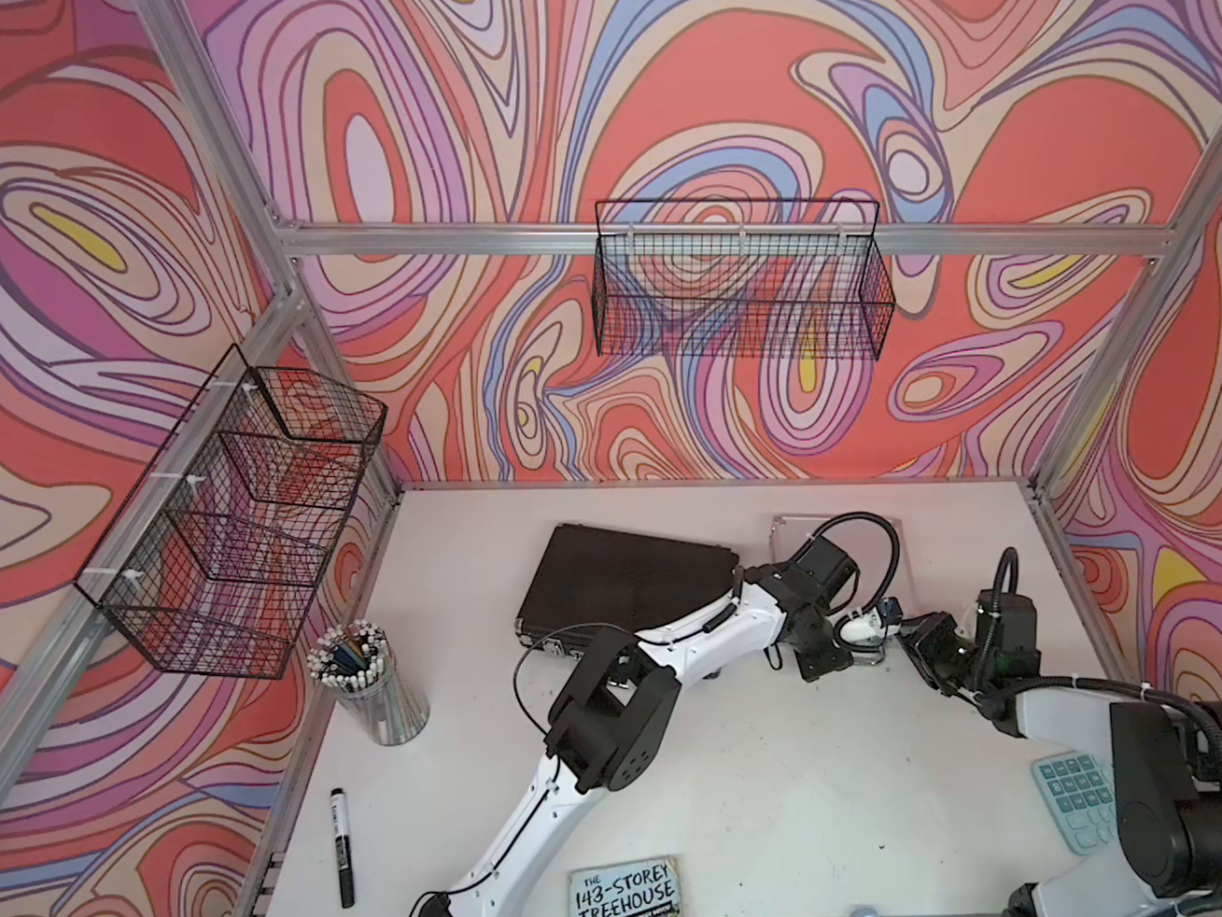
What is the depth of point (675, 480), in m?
1.259
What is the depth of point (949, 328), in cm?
103.9
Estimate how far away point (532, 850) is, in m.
0.626
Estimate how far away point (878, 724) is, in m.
0.936
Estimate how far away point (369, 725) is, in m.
0.880
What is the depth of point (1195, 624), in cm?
89.5
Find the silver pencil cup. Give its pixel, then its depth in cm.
(364, 674), 79.0 cm
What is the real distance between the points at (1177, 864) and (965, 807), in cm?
42.7
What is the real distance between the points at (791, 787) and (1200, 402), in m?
0.721
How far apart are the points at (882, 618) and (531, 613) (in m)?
0.482
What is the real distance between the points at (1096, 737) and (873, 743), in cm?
38.0
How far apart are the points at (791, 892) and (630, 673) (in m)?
0.376
